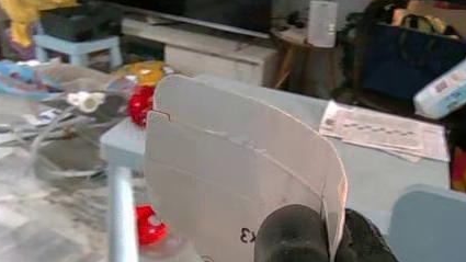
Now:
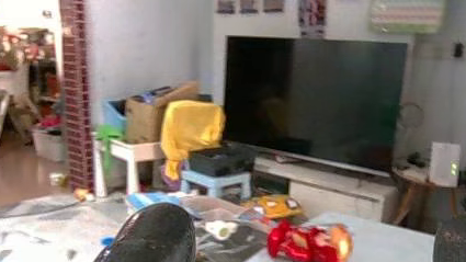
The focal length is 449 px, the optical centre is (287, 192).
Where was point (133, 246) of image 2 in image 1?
on the gripper
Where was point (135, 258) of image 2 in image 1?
on the gripper
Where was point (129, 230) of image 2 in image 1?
on the gripper
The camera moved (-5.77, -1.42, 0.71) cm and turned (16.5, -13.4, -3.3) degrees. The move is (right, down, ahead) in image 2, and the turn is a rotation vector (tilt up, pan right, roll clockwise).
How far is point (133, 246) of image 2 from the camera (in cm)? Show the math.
In image 1: it moves with the camera, so can't triangulate
Estimated depth: about 7.7 cm
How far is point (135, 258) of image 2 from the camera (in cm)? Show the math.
In image 1: it moves with the camera, so can't triangulate
Estimated depth: about 7.3 cm
